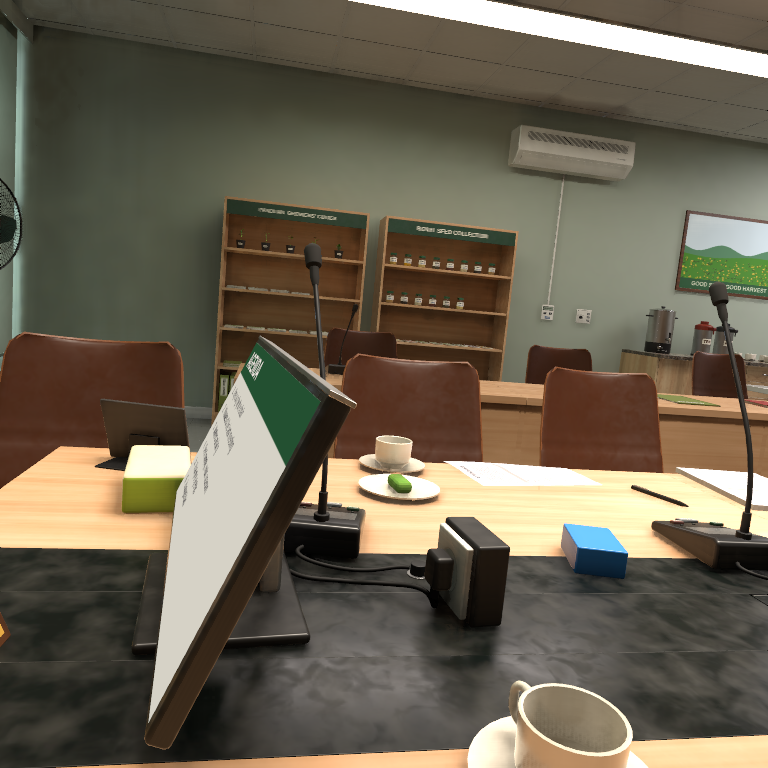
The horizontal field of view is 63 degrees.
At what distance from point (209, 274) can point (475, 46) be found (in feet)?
8.93

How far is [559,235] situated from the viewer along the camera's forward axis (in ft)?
18.88

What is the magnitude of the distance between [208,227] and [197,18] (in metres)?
1.52

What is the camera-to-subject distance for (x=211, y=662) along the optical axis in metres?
0.43

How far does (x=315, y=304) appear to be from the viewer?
90.9cm

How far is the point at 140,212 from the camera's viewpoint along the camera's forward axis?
16.693 feet

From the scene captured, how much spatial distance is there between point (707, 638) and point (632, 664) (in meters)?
0.14

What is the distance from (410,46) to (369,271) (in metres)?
1.78

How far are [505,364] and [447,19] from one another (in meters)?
2.92

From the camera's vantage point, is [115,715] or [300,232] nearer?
[115,715]

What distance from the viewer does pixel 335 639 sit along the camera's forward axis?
0.64 meters

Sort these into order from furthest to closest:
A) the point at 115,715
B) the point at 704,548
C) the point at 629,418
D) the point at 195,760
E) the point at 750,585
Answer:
the point at 629,418 → the point at 704,548 → the point at 750,585 → the point at 115,715 → the point at 195,760

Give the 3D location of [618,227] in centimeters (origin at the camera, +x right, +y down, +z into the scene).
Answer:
(220.9, -147.4, 584.6)

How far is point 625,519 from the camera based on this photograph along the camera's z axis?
114.1 centimetres

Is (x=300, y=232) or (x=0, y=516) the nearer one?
(x=0, y=516)

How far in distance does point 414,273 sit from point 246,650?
510.1cm

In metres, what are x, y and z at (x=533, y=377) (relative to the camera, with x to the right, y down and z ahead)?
(0.964, -0.042, 4.001)

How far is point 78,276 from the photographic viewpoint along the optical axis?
16.636ft

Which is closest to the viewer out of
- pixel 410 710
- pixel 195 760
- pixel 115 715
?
pixel 195 760

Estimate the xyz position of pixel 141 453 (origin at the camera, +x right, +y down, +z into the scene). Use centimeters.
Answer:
(-41.2, 11.8, 105.5)

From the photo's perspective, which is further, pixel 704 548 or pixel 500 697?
pixel 704 548

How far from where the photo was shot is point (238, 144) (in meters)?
5.15

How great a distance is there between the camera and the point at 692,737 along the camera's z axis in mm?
539
